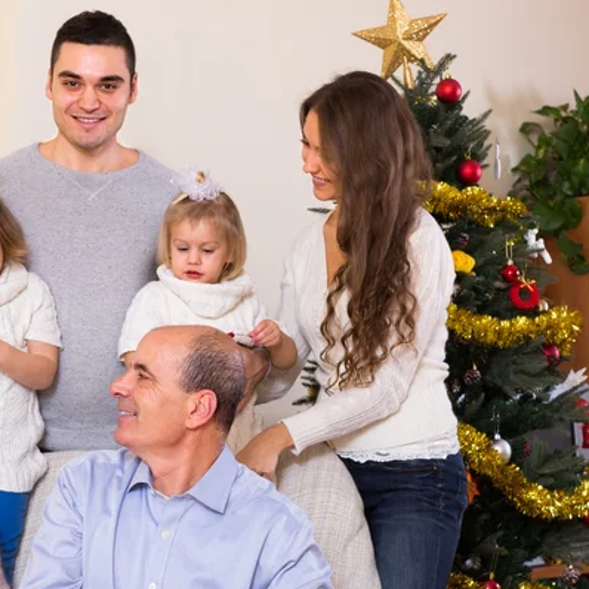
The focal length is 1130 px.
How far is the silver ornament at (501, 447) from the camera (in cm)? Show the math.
Edges: (493, 438), (511, 458)
Real size ≈ 8.1 cm
Size in pixels = sqrt((511 - 493)^2 + (458 - 438)^2) = 27 px
Distance = focal length * real size / size in pixels = 1130 * 8.1 / 27 = 339.0 cm
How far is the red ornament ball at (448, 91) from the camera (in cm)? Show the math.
Edges: (435, 91), (462, 91)
Real size ≈ 8.2 cm
Size in pixels = 462 - 435 = 27 px
Distance = focal length * real size / size in pixels = 1130 * 8.2 / 27 = 343.2 cm
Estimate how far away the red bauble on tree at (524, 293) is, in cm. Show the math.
Edges: (509, 295), (539, 295)
Real size ≈ 9.2 cm
Size in pixels = 539 - 509 = 30 px
Distance = focal length * real size / size in pixels = 1130 * 9.2 / 30 = 346.5 cm
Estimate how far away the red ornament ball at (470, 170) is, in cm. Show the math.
Edges: (469, 158), (469, 186)
Real size ≈ 8.6 cm
Size in pixels = 186 - 158 = 28 px
Distance = focal length * real size / size in pixels = 1130 * 8.6 / 28 = 347.1 cm
